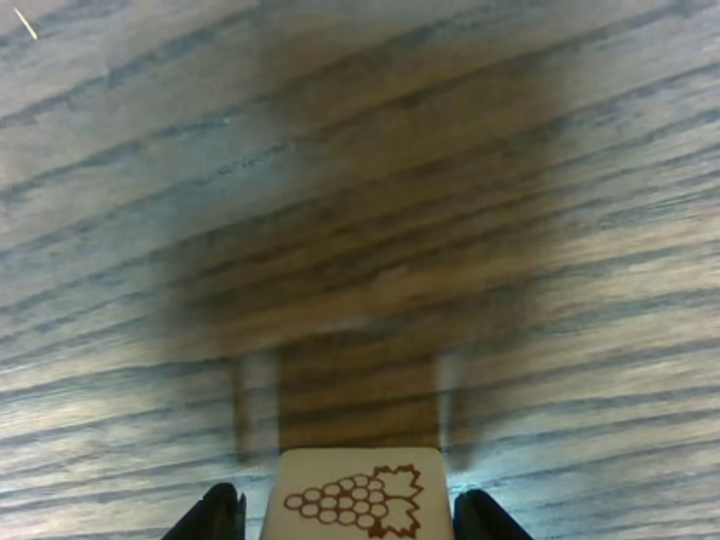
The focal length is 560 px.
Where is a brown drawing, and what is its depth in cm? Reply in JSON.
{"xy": [366, 502], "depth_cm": 9.2}
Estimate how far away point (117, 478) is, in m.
0.107
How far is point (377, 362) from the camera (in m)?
0.096
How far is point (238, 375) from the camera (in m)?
0.098
